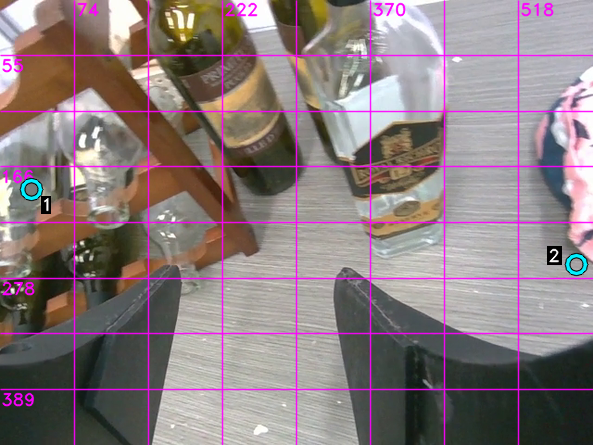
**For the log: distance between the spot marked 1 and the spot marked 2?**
~44.1 cm

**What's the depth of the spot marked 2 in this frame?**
~31.6 cm

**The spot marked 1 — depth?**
~32.6 cm

